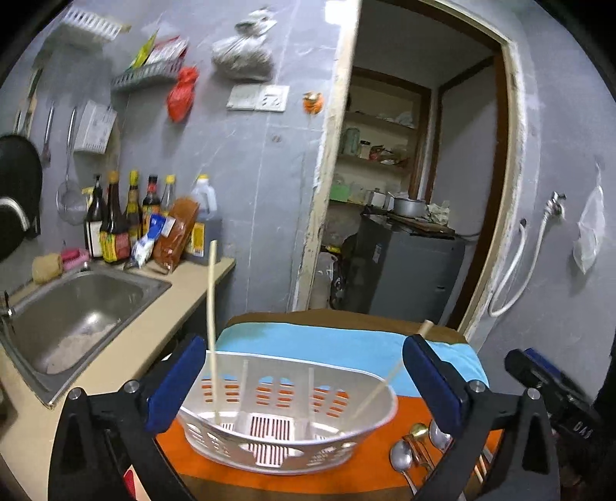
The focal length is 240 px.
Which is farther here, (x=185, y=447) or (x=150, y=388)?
(x=185, y=447)

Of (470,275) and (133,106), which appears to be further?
(470,275)

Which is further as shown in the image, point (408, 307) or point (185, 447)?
point (408, 307)

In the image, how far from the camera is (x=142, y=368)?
0.897 feet

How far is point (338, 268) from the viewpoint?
175.3cm

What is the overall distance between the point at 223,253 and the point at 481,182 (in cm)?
129.7

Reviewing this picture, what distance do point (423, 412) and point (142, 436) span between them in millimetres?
363

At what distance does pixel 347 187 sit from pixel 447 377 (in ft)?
5.94

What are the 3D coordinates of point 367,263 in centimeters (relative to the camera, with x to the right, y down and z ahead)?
(35.4, -2.8, 129.7)

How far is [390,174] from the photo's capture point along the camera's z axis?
1844mm

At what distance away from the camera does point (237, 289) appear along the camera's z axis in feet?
2.51

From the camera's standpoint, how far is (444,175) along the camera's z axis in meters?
1.38

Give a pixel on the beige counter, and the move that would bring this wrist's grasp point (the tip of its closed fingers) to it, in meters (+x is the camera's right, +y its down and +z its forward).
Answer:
[127,358], offset (-0.276, 0.106, 0.144)

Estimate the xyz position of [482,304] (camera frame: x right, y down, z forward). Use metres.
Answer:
(0.705, 0.142, 0.738)

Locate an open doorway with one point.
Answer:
[404, 192]

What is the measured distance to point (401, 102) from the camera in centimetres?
157.0

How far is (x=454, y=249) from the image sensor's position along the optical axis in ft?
3.51

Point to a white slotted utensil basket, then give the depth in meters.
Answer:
(285, 416), 0.229 meters

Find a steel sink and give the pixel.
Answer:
(77, 308)

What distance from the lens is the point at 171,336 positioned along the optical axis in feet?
1.20

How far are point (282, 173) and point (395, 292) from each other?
32.72 inches
